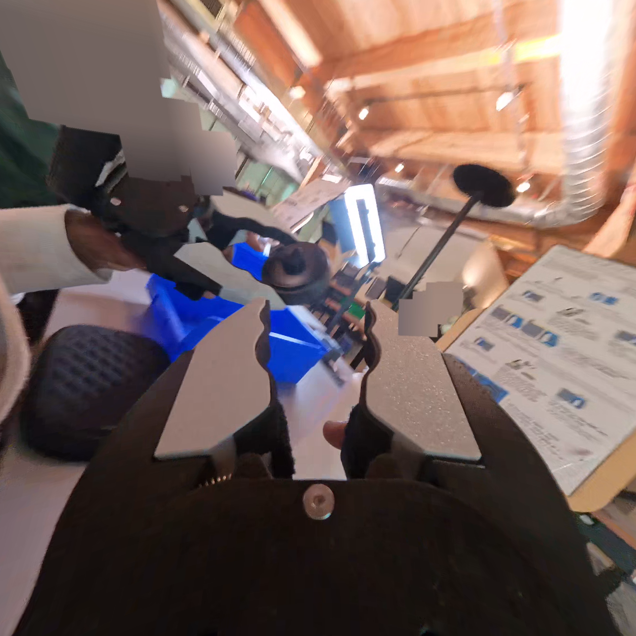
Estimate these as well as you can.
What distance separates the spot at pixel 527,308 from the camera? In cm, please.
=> 56.2 centimeters.
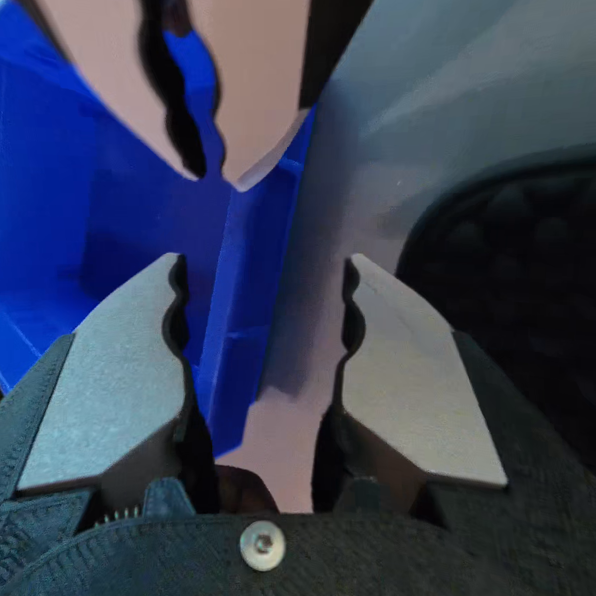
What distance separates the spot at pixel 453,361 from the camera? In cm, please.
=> 8.6 centimeters.
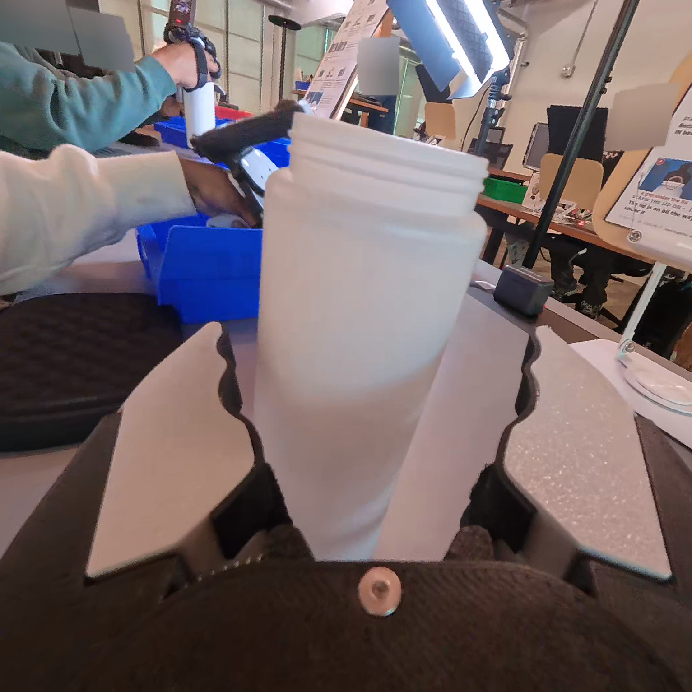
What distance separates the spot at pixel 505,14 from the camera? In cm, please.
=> 444.2 centimeters.
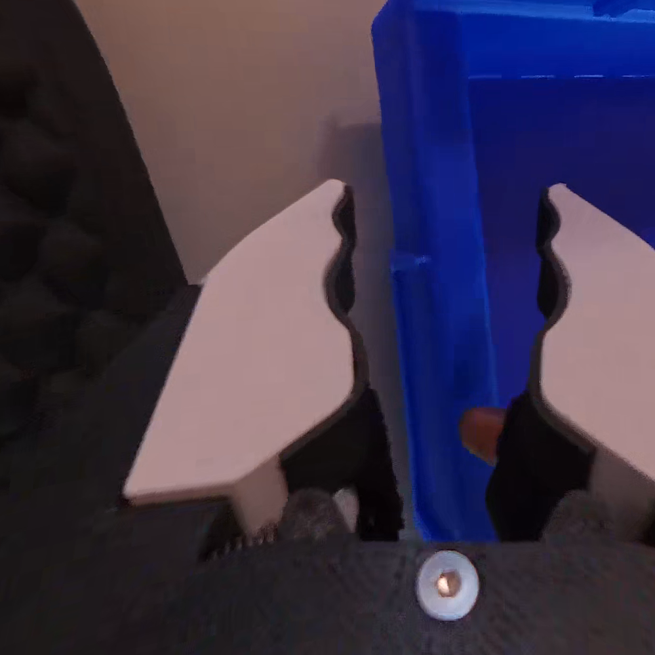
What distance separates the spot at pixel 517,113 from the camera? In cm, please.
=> 16.5 centimeters.
